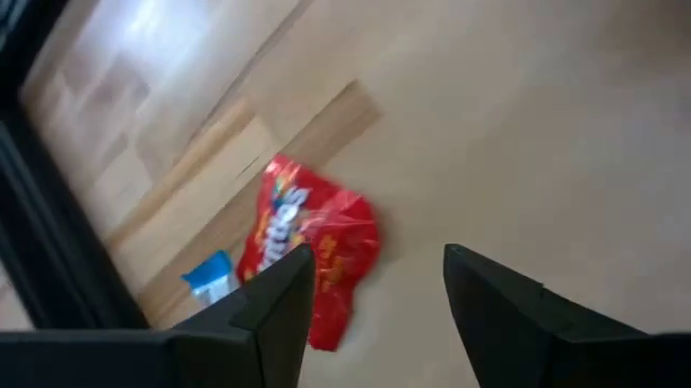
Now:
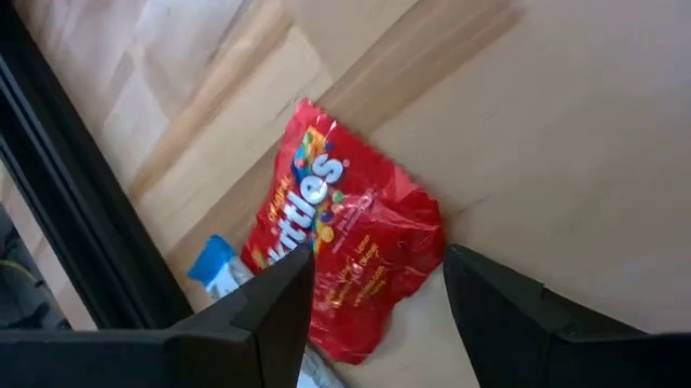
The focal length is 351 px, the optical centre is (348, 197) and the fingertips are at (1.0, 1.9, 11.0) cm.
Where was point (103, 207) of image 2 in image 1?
[81, 257]
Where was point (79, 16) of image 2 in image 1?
[83, 108]
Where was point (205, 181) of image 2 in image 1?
[179, 227]
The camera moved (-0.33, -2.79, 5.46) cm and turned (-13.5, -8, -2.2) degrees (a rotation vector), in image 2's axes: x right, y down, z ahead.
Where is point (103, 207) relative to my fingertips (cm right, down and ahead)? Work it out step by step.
Match in image 1: (81, 257)
Lens distortion: small
Corrected for the turn = (81, 257) rotated by (13.5, 8, 2.2) degrees = (153, 164)
Disparity in x = 153 - 103 = 50 px
Pixels from centre = 153 - 348 = -195 px
Depth = (focal length * move right - pixels from centre * move ahead) / disparity = (351 * (-0.33) - (-195) * 5.46) / 50 = (-115.83 - (-1064.7)) / 50 = 948.87 / 50 = 19.0 cm
Right of the camera ≈ -13.5 cm
Down from the camera ≈ 0.6 cm
From the fingertips = (right, down, depth) - fingertips = (-13.5, 0.6, 19.0) - (1.0, 1.9, 11.0) = (-14.5, -1.3, 8.0) cm
Would the fingertips close on that exact spot? no
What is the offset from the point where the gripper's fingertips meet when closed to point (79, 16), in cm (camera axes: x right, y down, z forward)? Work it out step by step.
Match in image 1: (83, 108)
Lens distortion: small
Corrected for the turn = (83, 108) rotated by (13.5, 8, 2.2) degrees = (138, 16)
Disparity in x = 138 - 79 = 59 px
Pixels from centre = 138 - 348 = -210 px
Depth = (focal length * move right - pixels from centre * move ahead) / disparity = (351 * (-0.33) - (-210) * 5.46) / 59 = (-115.83 - (-1146.6)) / 59 = 1030.77 / 59 = 17.5 cm
Right of the camera ≈ -13.6 cm
Down from the camera ≈ -9.1 cm
From the fingertips = (right, down, depth) - fingertips = (-13.6, -9.1, 17.5) - (1.0, 1.9, 11.0) = (-14.6, -11.0, 6.5) cm
Would the fingertips close on that exact spot? no
